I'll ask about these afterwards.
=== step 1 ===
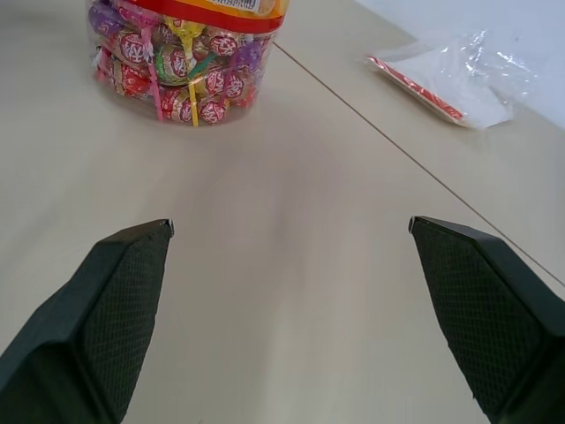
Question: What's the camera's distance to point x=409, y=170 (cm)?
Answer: It's about 29.8 cm away.

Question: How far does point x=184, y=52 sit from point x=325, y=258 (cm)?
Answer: It's about 15.1 cm.

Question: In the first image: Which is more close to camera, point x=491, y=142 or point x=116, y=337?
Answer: Looks like point x=116, y=337.

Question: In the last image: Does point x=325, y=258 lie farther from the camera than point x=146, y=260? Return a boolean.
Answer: true

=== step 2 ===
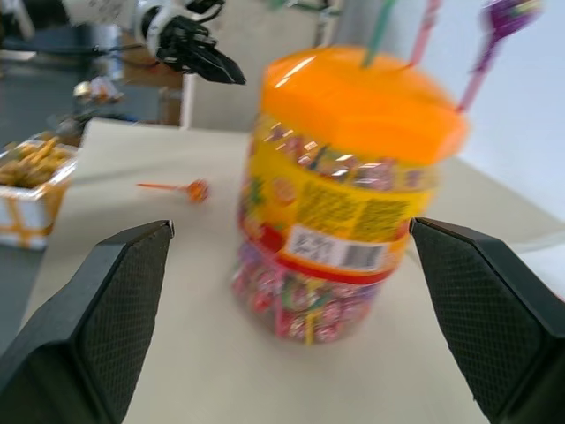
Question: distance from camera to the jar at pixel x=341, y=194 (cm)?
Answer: 21.2 cm from the camera.

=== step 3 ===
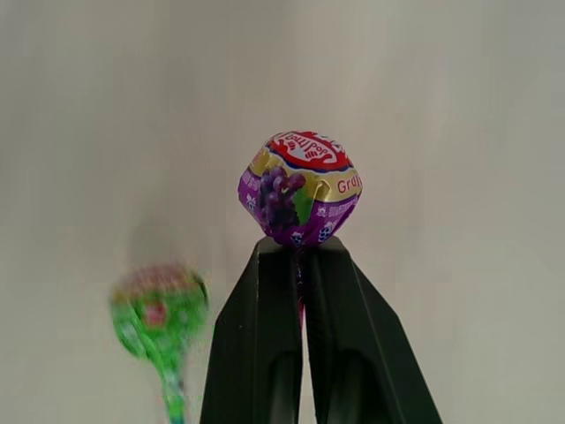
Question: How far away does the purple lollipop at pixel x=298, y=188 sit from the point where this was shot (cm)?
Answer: I'd say 7.7 cm.

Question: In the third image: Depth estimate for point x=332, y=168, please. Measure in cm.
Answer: 8.0 cm from the camera.

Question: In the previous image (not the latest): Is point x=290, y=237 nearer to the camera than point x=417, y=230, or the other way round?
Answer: Point x=417, y=230.

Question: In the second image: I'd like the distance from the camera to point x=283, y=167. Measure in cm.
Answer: Point x=283, y=167 sits about 22.0 cm away.

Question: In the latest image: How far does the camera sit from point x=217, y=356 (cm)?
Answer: That's 6.1 cm.

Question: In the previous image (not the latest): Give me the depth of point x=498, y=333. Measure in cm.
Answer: Maybe 6.4 cm.

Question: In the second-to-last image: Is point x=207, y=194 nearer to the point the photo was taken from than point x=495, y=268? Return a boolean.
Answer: false

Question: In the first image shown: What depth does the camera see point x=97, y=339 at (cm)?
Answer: Estimated at 6.0 cm.

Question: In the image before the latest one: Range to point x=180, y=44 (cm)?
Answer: Close to 36.6 cm.

